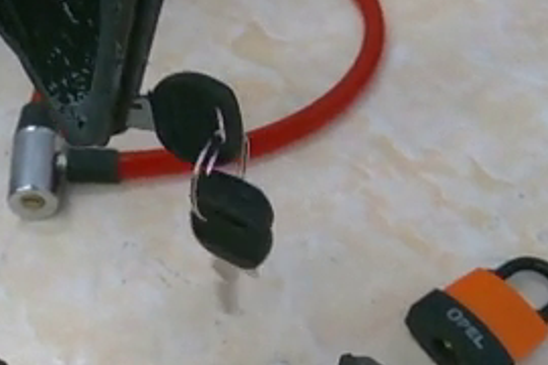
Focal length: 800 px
> On which side should I place a label so it stays clear of the key @ (x=191, y=106), left or right?
Right.
> If someone said the padlock @ (x=475, y=325) is nearer the camera than the key @ (x=191, y=106), would they be wrong or right?
Wrong.
> Which sideways nudge to the padlock @ (x=475, y=325) is the risky one with the key @ (x=191, y=106) nearby, right or left from the camera's view?
Left.
> Which of the padlock @ (x=475, y=325) or the key @ (x=191, y=106) would throw a shadow covering less area if both stood equally far from a single light?
The key.
> Does the key @ (x=191, y=106) need a bigger clear spot on the shelf than the padlock @ (x=475, y=325) before the robot sets it down?
No.
